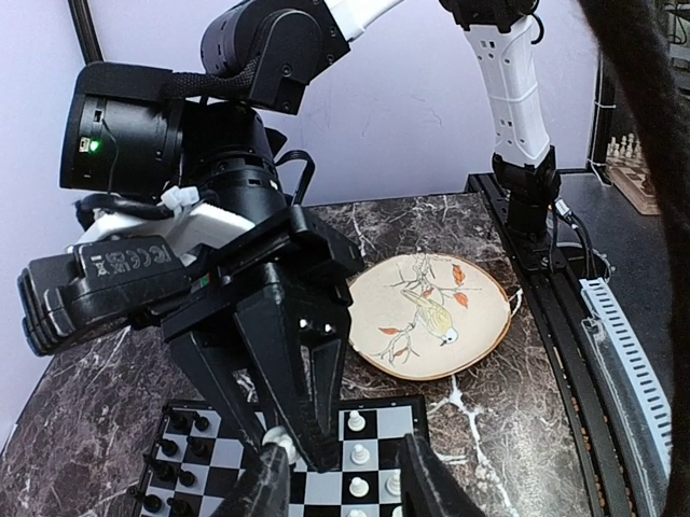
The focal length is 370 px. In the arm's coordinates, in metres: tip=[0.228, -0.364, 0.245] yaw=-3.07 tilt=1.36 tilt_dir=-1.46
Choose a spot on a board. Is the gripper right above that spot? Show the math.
Board: at (317, 494)
Spot straight below the gripper: below the image
Offset right in the image ≈ -0.056 m
Offset up in the image ≈ 0.057 m
Image right, in the arm's axes = (cos(yaw), sin(yaw)) = (cos(-3.07), sin(-3.07)) = (-0.997, -0.072)
Image up, in the arm's axes = (-sin(yaw), cos(yaw)) = (0.072, -0.997)
Move = offset right × image right + offset up × image up = -0.056 × (-0.997, -0.072) + 0.057 × (0.072, -0.997) = (0.060, -0.053) m
Target = tip + move = (0.228, -0.364) + (0.060, -0.053) = (0.288, -0.417) m
Distance to move = √(0.060² + (-0.053)²) = 0.080 m
Lined up (within 0.02 m)? 0.080 ≥ 0.02, so no
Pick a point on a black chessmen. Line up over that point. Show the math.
Black chessmen: at (152, 503)
Spot straight below the gripper: below the image
Offset right in the image ≈ -0.211 m
Offset up in the image ≈ 0.034 m
Image right, in the arm's axes = (cos(yaw), sin(yaw)) = (cos(-3.07), sin(-3.07)) = (-0.997, -0.072)
Image up, in the arm's axes = (-sin(yaw), cos(yaw)) = (0.072, -0.997)
Move = offset right × image right + offset up × image up = -0.211 × (-0.997, -0.072) + 0.034 × (0.072, -0.997) = (0.213, -0.019) m
Target = tip + move = (0.228, -0.364) + (0.213, -0.019) = (0.441, -0.383) m
Distance to move = √(0.213² + (-0.019)²) = 0.214 m
Lined up already (within 0.02 m)? 0.214 ≥ 0.02, so no
